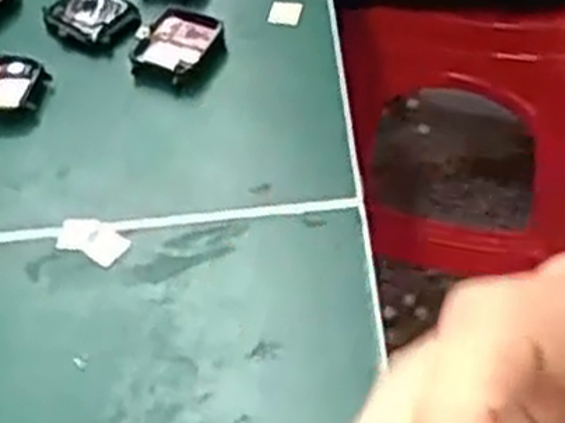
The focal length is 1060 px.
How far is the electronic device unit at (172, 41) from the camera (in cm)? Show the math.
Edge pixels: (141, 28), (218, 50)
Actual size ~ 4.0 cm
Size in the image = sqrt((218 - 141)**2 + (50 - 28)**2) = 80 px
Distance from the camera = focal length * actual size / size in the image = 1060 * 4.0 / 80 = 53.0 cm
